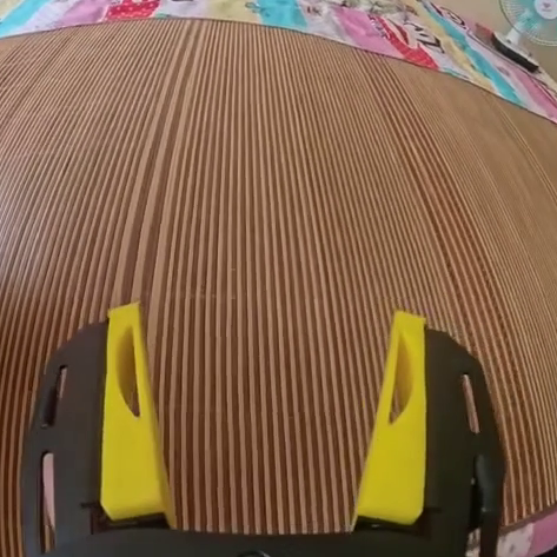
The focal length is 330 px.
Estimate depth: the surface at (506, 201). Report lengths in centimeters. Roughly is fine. The surface at (506, 201) sits about 56 cm away.
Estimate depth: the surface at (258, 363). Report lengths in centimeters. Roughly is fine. The surface at (258, 363) sits about 32 cm away.
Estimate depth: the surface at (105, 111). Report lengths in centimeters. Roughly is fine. The surface at (105, 111) sits about 47 cm away.
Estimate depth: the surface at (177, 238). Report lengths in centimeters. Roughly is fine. The surface at (177, 238) sits about 38 cm away.
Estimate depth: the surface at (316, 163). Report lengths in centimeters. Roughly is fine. The surface at (316, 163) sits about 48 cm away.
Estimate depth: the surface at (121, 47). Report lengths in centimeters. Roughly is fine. The surface at (121, 47) sits about 58 cm away.
